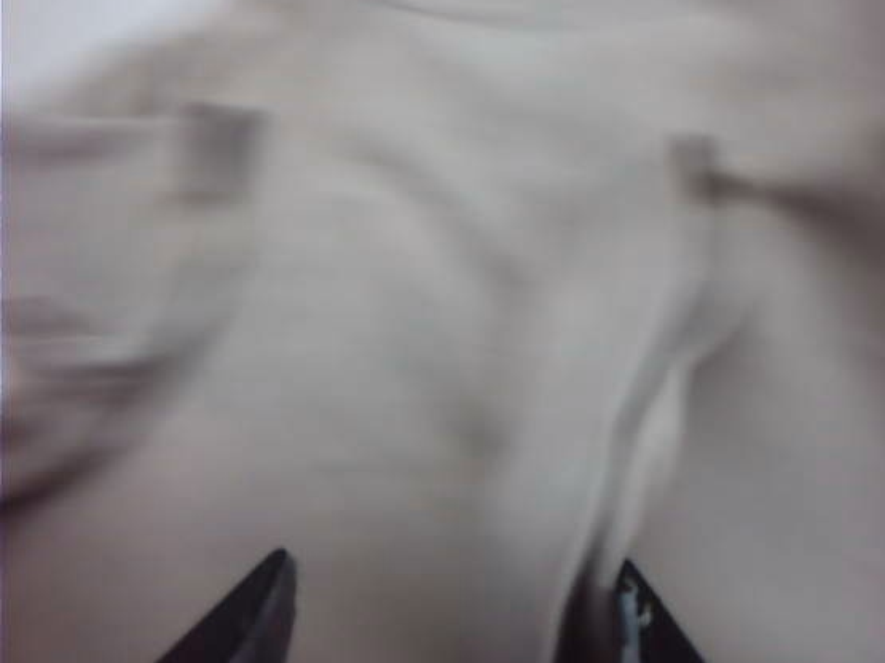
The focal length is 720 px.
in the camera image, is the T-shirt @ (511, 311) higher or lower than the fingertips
higher
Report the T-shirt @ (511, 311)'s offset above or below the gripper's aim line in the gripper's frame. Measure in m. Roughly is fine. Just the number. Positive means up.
-0.03
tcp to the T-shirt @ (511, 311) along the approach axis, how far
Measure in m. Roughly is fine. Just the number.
0.11
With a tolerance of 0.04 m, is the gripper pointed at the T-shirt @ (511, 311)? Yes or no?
yes
